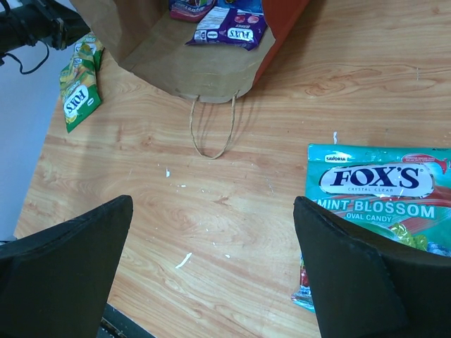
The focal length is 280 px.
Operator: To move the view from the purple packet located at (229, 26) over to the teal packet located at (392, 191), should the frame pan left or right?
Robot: right
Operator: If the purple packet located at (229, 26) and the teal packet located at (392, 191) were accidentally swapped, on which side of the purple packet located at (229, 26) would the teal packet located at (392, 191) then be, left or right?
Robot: left
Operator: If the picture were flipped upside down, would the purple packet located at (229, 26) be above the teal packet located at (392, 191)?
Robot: no
